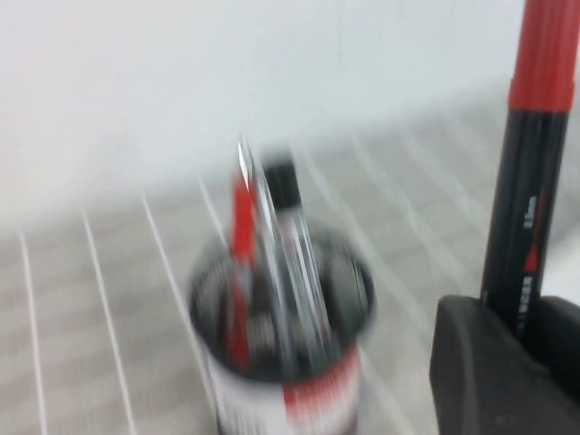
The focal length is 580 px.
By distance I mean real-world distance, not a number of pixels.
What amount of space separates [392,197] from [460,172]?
7.7 centimetres

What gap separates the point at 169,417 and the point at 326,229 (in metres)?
0.208

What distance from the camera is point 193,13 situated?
430mm

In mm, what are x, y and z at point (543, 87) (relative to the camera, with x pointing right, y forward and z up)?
(42, 99, 22)

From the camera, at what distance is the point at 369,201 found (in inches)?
21.00

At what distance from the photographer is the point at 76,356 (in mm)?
409

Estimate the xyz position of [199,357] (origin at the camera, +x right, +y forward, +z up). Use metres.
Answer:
(-0.063, 0.405, -0.097)

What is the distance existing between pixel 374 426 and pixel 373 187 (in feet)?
0.804

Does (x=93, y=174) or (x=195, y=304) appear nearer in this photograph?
(x=195, y=304)

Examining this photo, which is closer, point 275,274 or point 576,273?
point 275,274

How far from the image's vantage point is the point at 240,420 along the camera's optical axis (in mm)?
303

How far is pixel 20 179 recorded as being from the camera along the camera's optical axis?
465mm

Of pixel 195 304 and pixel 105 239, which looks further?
pixel 105 239

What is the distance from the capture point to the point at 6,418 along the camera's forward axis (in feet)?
1.223

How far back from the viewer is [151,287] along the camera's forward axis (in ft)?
1.501

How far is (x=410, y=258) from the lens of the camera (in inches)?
18.65
